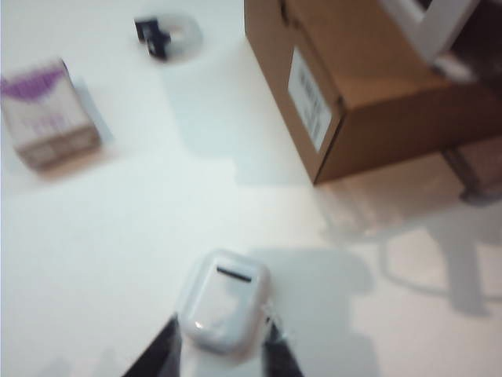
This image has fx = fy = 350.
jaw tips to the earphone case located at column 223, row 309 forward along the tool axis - 8.6 centimeters
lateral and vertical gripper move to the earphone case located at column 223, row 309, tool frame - left by 1.2 centimeters, down by 8.5 centimeters
